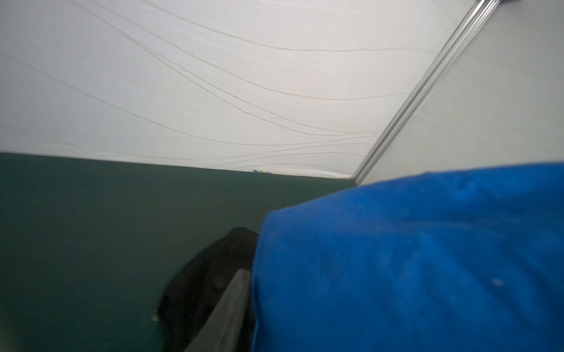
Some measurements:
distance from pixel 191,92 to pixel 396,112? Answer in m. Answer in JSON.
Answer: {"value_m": 0.576}
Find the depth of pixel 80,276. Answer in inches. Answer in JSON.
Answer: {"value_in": 9.4}
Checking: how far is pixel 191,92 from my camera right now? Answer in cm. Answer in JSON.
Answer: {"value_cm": 37.8}
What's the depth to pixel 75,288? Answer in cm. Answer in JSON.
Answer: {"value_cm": 22.9}
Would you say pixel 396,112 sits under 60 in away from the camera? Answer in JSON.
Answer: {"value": true}
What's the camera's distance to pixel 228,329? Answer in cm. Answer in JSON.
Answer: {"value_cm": 6.2}
